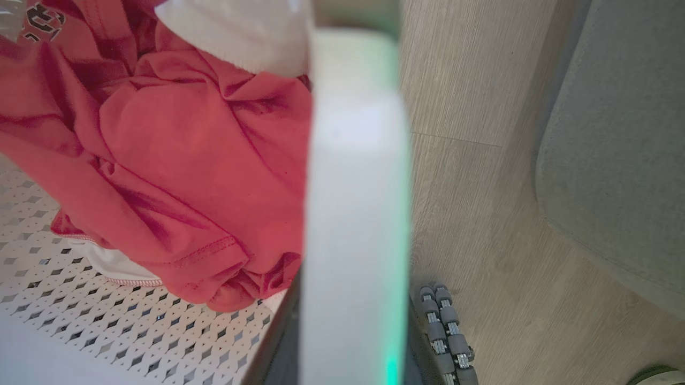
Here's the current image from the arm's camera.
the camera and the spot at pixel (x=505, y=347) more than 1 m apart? nope
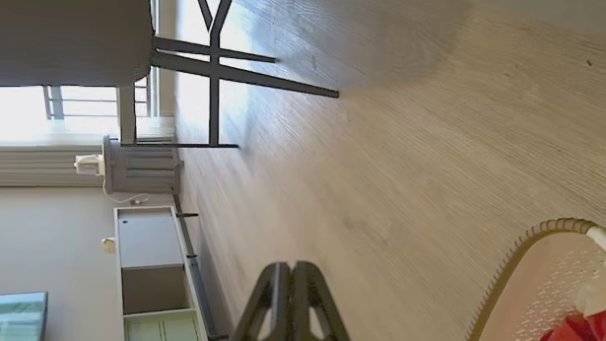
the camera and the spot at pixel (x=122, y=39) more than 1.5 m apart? nope
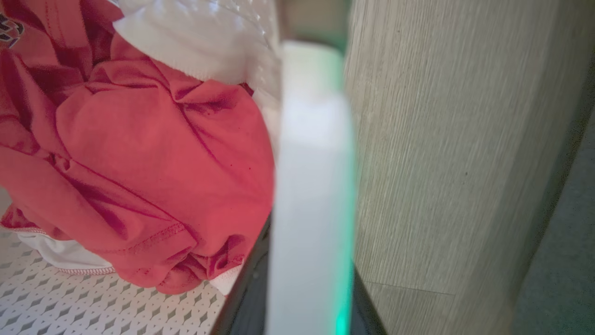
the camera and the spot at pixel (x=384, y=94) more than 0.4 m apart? nope
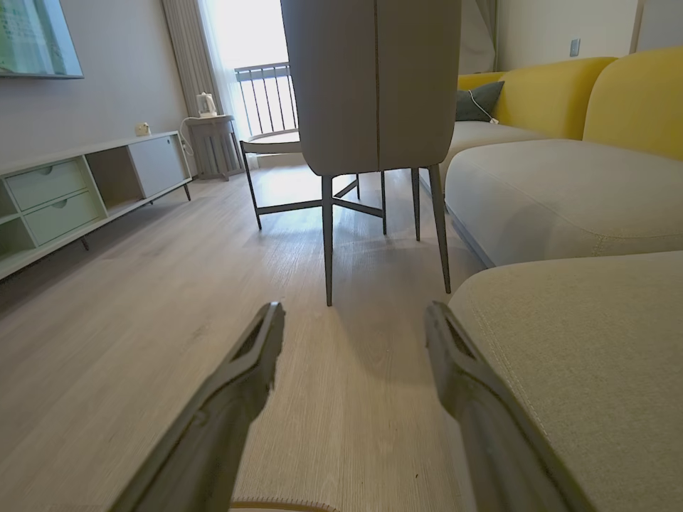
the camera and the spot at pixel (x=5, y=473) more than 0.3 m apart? yep
